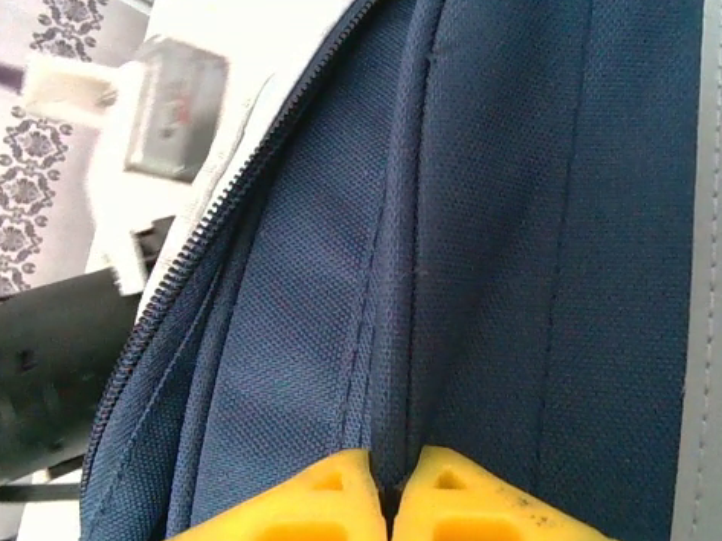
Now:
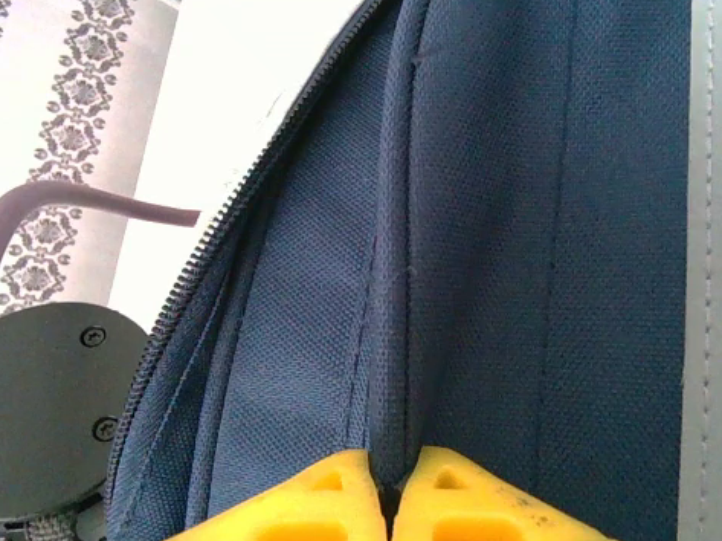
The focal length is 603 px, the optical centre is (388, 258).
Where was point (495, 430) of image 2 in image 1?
moved
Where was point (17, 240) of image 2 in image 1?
out of view
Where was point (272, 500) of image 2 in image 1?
on the gripper
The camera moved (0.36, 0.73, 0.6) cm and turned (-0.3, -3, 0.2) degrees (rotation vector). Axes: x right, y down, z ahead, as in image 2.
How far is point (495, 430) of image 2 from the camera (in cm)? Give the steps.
Match in image 1: it moved, so can't triangulate
Depth ≈ 10.7 cm
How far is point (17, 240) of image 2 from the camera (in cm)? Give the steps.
Match in image 1: out of view, so can't triangulate
Depth ≈ 71.2 cm
